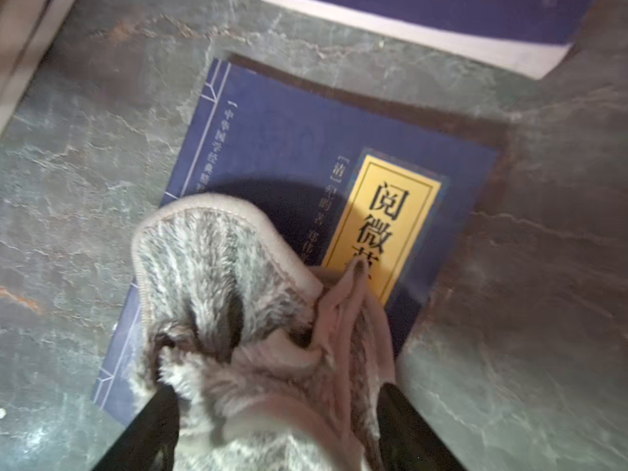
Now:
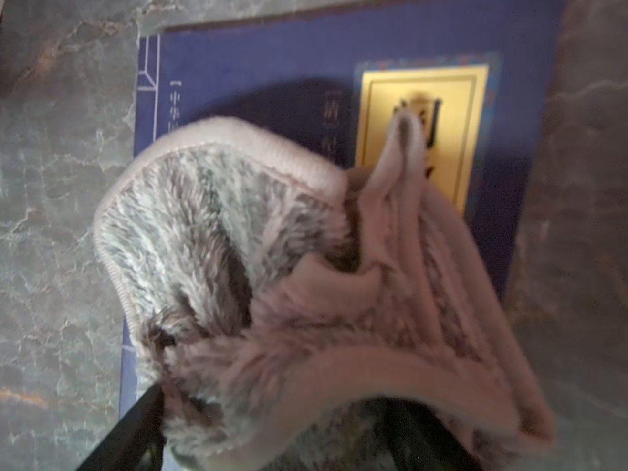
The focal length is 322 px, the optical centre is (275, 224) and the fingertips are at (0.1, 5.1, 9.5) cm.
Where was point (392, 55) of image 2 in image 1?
[388, 151]
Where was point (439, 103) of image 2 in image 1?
[406, 193]
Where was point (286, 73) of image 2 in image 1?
[315, 132]
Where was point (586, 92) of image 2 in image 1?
[496, 217]
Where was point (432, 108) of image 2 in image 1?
[402, 195]
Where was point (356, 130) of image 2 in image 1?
[350, 190]
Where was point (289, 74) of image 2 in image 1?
[317, 134]
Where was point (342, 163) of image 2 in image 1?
[334, 207]
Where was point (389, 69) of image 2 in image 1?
[383, 159]
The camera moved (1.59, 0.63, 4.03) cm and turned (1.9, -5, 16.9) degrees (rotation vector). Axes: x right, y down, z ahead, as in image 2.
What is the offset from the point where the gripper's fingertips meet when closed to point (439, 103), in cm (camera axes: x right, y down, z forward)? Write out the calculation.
Same point in image 1: (406, 193)
Lens distortion: small, but non-square pixels can throw off triangulation
Depth by eye ≈ 9.3 cm
Right of the camera ≈ 4.7 cm
Down from the camera ≈ -3.3 cm
From the fingertips = (right, down, depth) − fingertips = (4.7, -3.3, 9.3) − (0.1, 5.1, 9.5) = (4.6, -8.4, -0.2) cm
Between the fingers? no
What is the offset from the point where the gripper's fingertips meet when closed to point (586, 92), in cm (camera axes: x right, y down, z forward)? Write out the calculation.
Same point in image 1: (496, 217)
Lens distortion: small, but non-square pixels can throw off triangulation
Depth by eye ≈ 8.7 cm
Right of the camera ≈ 8.4 cm
Down from the camera ≈ -3.3 cm
From the fingertips = (right, down, depth) − fingertips = (8.4, -3.3, 8.7) − (0.1, 5.1, 9.5) = (8.3, -8.4, -0.8) cm
Between the fingers? no
